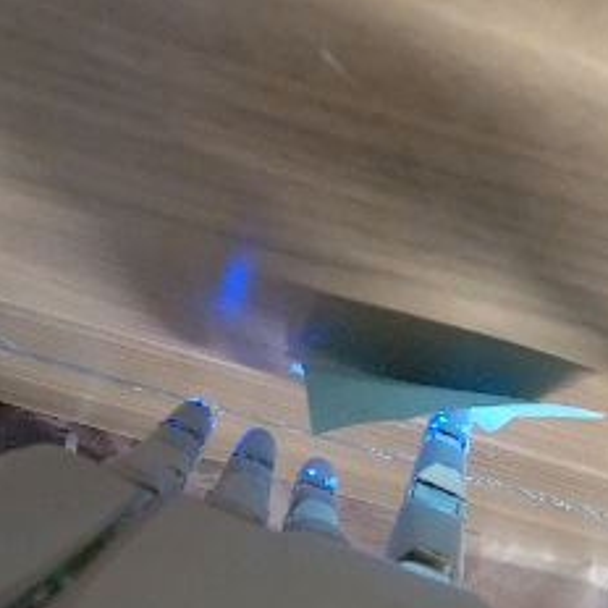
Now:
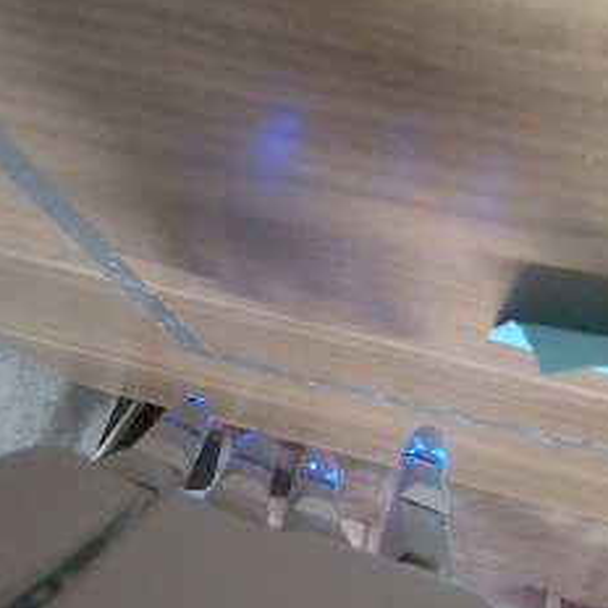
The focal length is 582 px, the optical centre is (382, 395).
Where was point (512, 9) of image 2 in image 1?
[176, 9]
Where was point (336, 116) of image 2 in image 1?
[33, 108]
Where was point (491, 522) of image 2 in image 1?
[353, 529]
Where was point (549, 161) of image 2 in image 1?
[284, 188]
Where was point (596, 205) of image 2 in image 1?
[349, 240]
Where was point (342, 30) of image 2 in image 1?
out of view
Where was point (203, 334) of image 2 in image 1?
[1, 330]
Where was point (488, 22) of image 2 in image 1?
[157, 20]
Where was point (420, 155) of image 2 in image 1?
[147, 165]
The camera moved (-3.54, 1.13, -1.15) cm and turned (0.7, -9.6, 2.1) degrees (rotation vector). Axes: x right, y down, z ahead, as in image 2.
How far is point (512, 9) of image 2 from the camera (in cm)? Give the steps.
Match in image 1: (176, 9)
Lens distortion: small, but non-square pixels can throw off triangulation
Depth ≈ 9.1 cm
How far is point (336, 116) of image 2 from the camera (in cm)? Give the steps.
Match in image 1: (33, 108)
Lens distortion: small, but non-square pixels can throw off triangulation
Depth ≈ 12.4 cm
